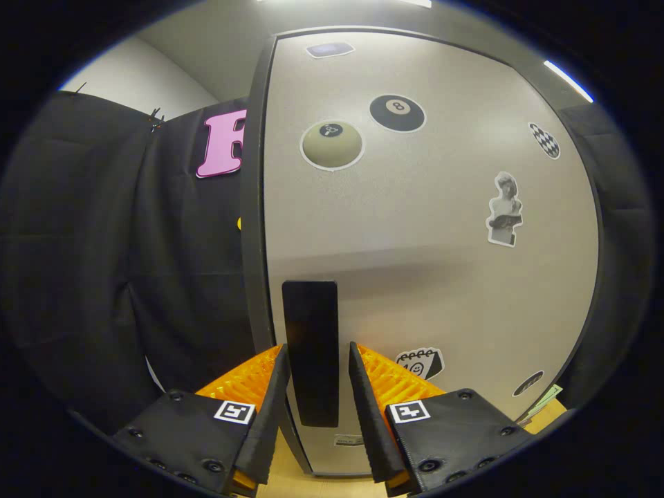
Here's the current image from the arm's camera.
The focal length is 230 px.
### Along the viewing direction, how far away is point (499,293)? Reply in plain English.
The z-distance from the camera to point (499,293) is 5.3 in.

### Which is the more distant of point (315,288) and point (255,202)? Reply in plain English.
Looking at point (315,288) and point (255,202), the one further back is point (255,202).

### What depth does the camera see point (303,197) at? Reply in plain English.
The image puts point (303,197) at a depth of 5.7 in.

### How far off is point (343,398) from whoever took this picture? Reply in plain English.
The camera is separated from point (343,398) by 5.3 in.

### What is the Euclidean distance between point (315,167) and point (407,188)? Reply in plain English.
The real-world distance between point (315,167) and point (407,188) is approximately 2.6 in.

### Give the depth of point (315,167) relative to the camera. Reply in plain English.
The camera depth at point (315,167) is 5.7 in.

